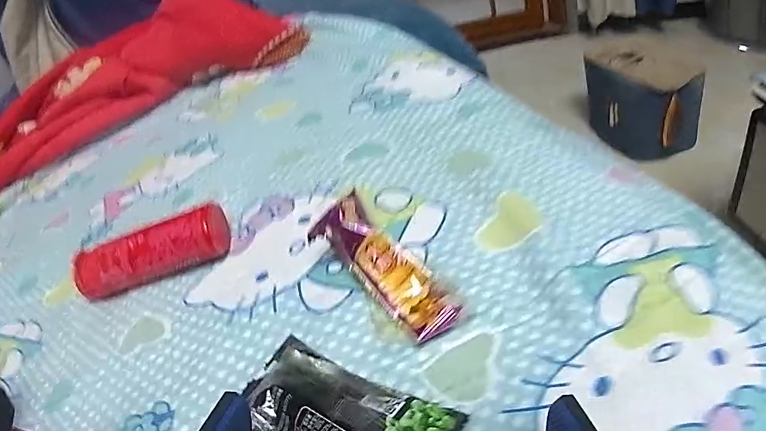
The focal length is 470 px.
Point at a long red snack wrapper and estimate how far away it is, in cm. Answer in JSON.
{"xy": [396, 281], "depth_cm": 19.7}
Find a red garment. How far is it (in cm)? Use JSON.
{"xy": [199, 30], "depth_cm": 42.3}
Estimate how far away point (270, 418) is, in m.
0.150
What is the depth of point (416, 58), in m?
0.370
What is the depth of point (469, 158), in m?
0.255
